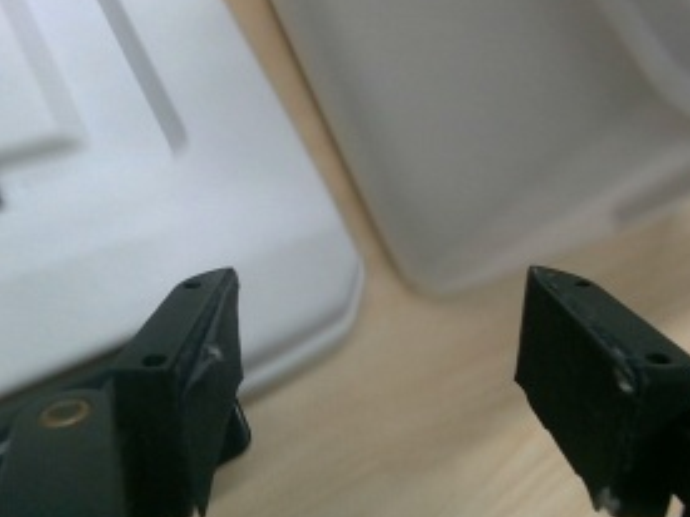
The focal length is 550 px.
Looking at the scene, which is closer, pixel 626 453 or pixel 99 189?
pixel 626 453

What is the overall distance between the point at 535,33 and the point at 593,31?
14mm

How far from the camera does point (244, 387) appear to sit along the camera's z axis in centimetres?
15.3

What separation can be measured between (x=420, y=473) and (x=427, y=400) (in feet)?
0.072

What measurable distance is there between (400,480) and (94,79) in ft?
0.485

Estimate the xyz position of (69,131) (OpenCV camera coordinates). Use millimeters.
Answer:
(-76, -35, 147)

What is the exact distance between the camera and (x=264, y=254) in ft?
0.494

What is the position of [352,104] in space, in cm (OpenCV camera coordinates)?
(0.2, -5.0, 17.9)

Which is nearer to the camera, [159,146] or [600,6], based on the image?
[600,6]

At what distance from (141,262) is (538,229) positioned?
0.101m

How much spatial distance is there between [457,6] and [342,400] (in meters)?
0.110

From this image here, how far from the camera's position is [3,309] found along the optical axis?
4.84 inches

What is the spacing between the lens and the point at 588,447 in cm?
8.0

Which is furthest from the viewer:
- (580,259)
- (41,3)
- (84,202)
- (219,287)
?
(580,259)

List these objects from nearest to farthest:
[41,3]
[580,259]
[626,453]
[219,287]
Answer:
[626,453], [219,287], [41,3], [580,259]

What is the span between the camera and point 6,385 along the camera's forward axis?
117mm

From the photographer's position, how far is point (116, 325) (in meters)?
0.130

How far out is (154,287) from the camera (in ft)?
0.447

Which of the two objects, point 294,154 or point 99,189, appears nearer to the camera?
point 99,189

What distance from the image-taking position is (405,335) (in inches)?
6.99

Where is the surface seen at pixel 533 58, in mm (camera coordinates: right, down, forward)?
(39, -42, 116)

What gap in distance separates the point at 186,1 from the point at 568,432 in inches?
6.51

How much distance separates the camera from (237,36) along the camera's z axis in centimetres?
17.5
